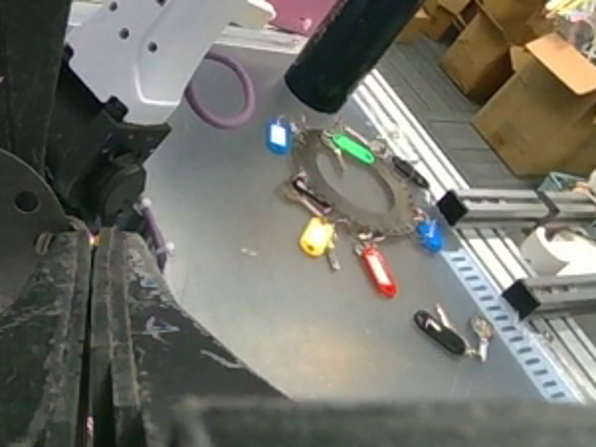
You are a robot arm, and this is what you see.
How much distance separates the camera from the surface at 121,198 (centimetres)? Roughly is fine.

49

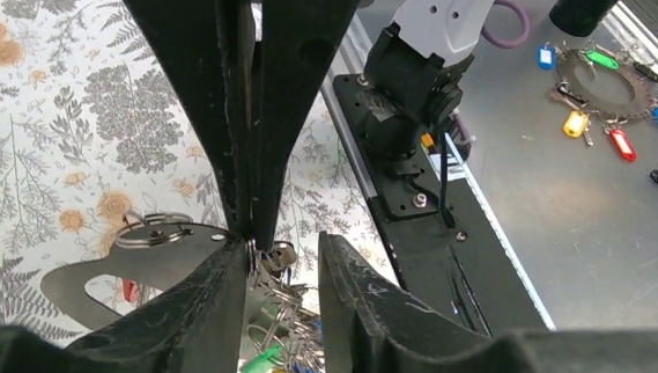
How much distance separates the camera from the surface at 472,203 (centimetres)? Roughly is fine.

54

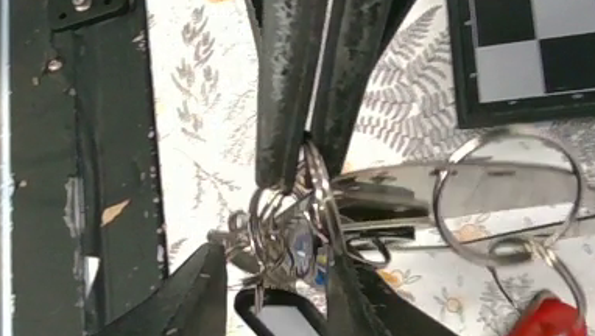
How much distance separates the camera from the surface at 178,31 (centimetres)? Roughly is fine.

50

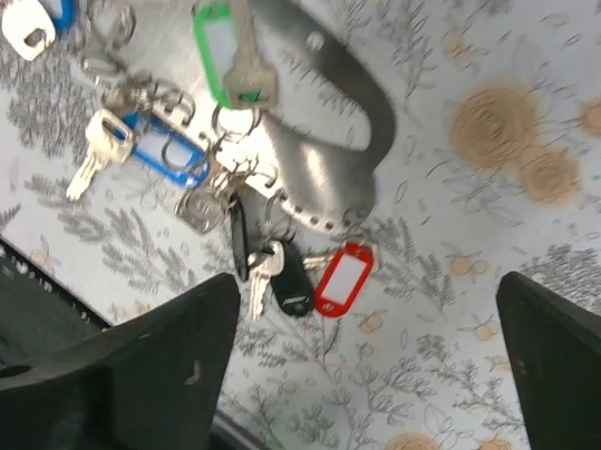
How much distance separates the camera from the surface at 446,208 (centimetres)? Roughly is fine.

25

